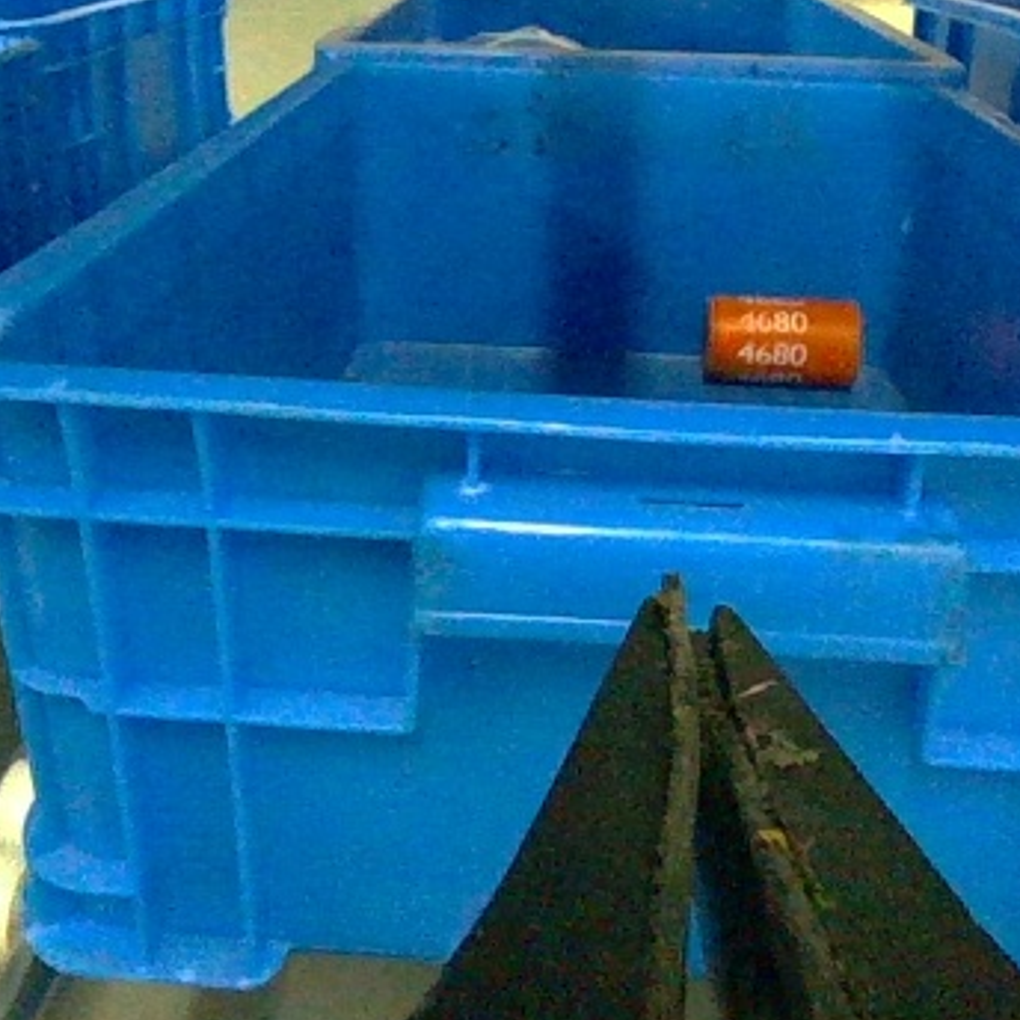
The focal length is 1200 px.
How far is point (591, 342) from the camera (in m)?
0.662
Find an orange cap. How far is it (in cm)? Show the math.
Location: (766, 339)
Endpoints: (707, 339), (861, 344)
Span in the image = √((861 − 707)² + (344 − 339)²) = 154 px
Physical span ≈ 7.9 cm
Depth = focal length × physical span ÷ span in the image = 1200 × 7.9 ÷ 154 = 61.6 cm
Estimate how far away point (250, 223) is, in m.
0.444
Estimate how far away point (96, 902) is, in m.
0.286
